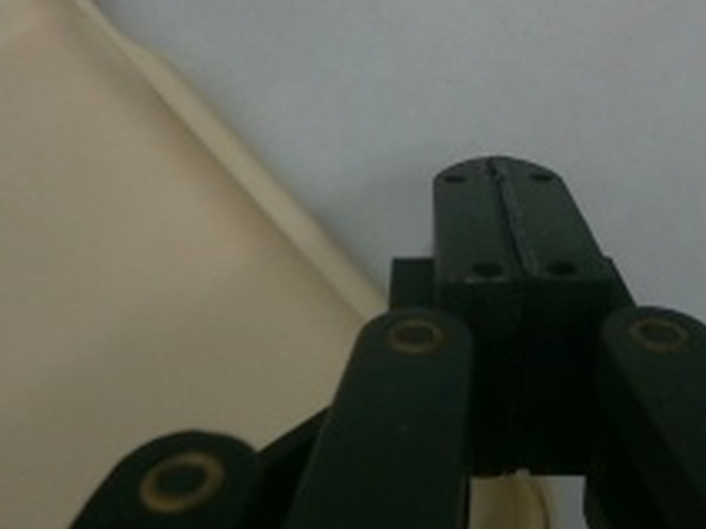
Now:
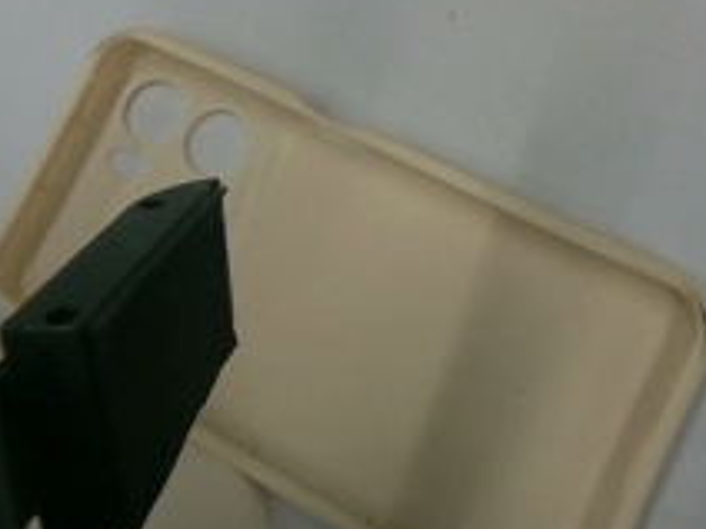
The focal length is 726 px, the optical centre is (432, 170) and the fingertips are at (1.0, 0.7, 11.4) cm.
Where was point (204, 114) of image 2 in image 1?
out of view
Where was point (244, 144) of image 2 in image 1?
out of view
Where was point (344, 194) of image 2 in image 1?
[76, 137]
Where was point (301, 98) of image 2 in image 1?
out of view
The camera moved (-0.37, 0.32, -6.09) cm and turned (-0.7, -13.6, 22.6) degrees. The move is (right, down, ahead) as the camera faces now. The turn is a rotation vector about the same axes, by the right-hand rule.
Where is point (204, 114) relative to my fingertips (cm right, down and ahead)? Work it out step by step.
Match in image 1: out of view, so can't triangulate
Estimated depth ≈ 19.1 cm
Right of the camera = (x − centre x) × depth ÷ focal length = (204 − 432) × 19.1 ÷ 726 = -6.0 cm
Down from the camera = (y − centre y) × depth ÷ focal length = (114 − 170) × 19.1 ÷ 726 = -1.5 cm
Offset = (right, down, depth) − fingertips = (-6.0, -1.5, 19.1) − (1.0, 0.7, 11.4) = (-7.0, -2.2, 7.7) cm
Between the fingers? no
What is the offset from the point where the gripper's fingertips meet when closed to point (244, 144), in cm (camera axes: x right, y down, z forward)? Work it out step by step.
Match in image 1: out of view, so can't triangulate
Estimated depth ≈ 18.7 cm
Right of the camera = (x − centre x) × depth ÷ focal length = (244 − 432) × 18.7 ÷ 726 = -4.8 cm
Down from the camera = (y − centre y) × depth ÷ focal length = (144 − 170) × 18.7 ÷ 726 = -0.7 cm
Offset = (right, down, depth) − fingertips = (-4.8, -0.7, 18.7) − (1.0, 0.7, 11.4) = (-5.8, -1.4, 7.3) cm
Between the fingers? no
